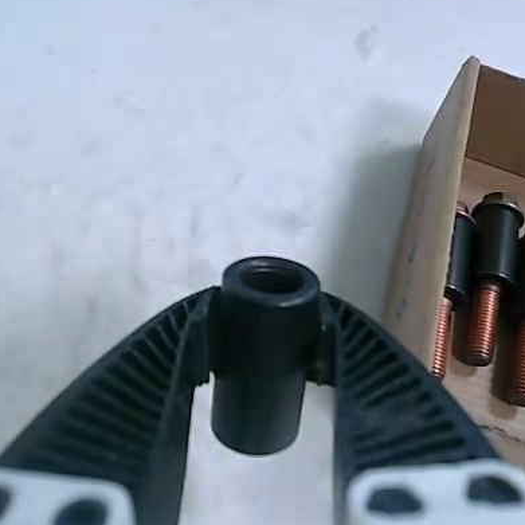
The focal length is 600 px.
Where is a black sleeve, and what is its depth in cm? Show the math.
Position in the image: (263, 357)
Edges: (258, 453), (273, 257)
Size in the image = sqrt((273 - 258)^2 + (453 - 257)^2) = 197 px
Real size ≈ 4.3 cm
Depth = focal length * real size / size in the image = 600 * 4.3 / 197 = 13.1 cm
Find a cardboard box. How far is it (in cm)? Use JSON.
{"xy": [435, 231], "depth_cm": 19.3}
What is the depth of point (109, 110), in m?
0.263
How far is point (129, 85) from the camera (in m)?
0.276
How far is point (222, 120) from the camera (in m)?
0.273
